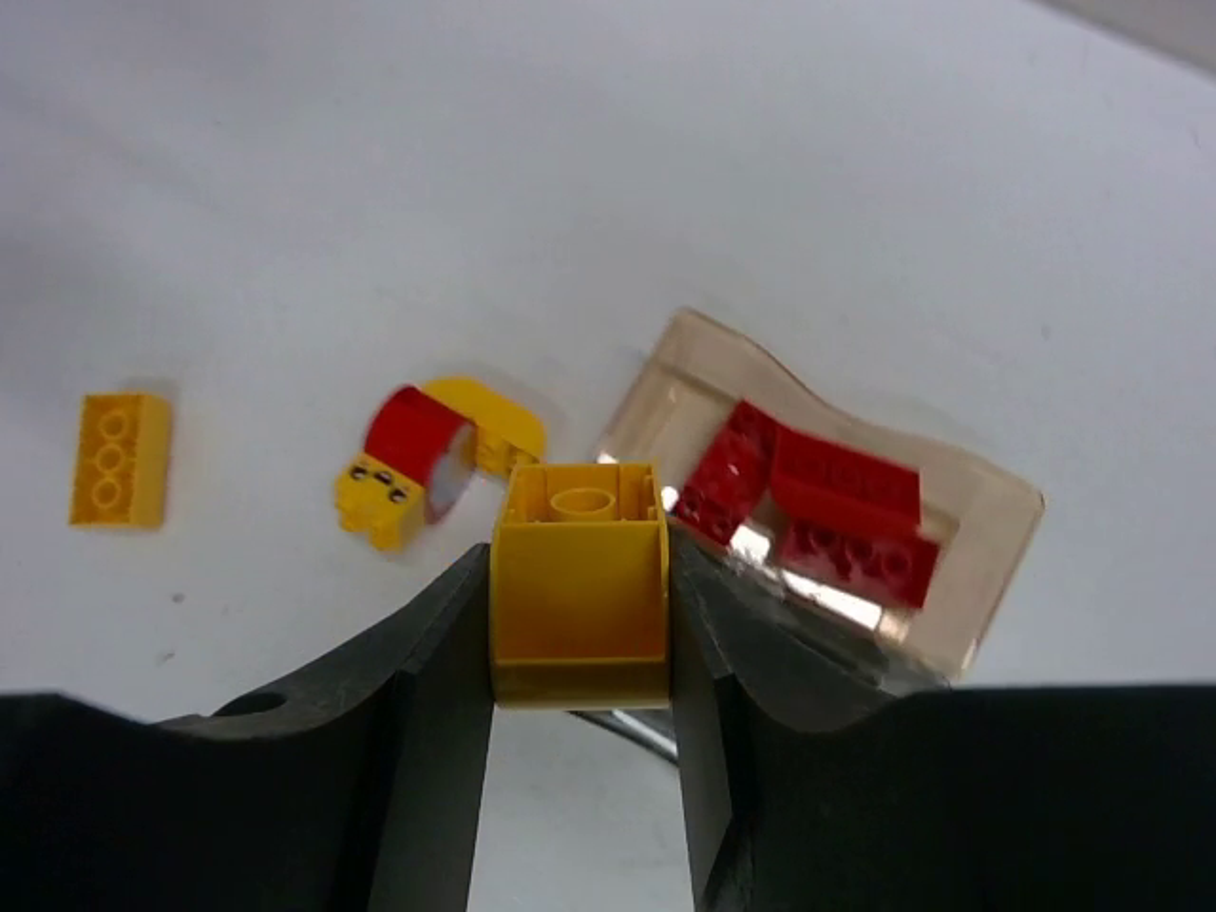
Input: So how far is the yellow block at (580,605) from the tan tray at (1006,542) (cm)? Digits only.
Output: 28.3
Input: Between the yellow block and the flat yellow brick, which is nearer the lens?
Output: yellow block
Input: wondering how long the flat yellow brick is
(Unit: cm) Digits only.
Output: 6.3
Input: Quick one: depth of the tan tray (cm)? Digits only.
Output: 34.3
